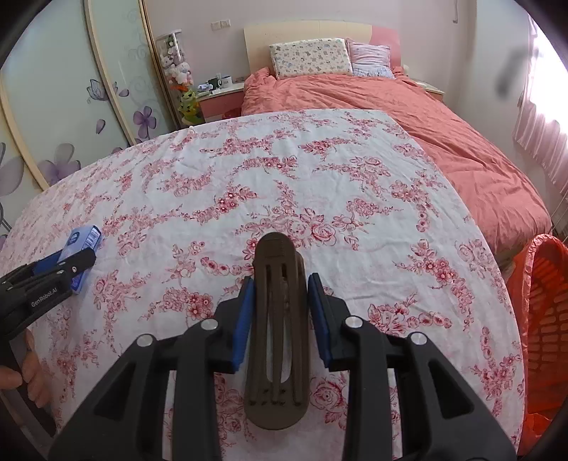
how far between the spot at (179, 251) and the coral duvet @ (444, 124) Answer: 133.2 cm.
Which one is less deep in the scene, the coral duvet @ (444, 124) or the spot at (163, 106)? Answer: The coral duvet @ (444, 124).
please estimate depth for the spot at (273, 65) Answer: 142.9 cm.
Give the 3D distance separating the spot at (370, 125) and the spot at (163, 106). Answer: 217.7 cm.
So how far away from us is the spot at (179, 251) in this picture? Answer: 15.6 cm.
Of the two, the spot at (370, 125) and the spot at (404, 348), which one is farther back? Answer: The spot at (370, 125).
The spot at (343, 55) — depth? Answer: 135.9 cm.
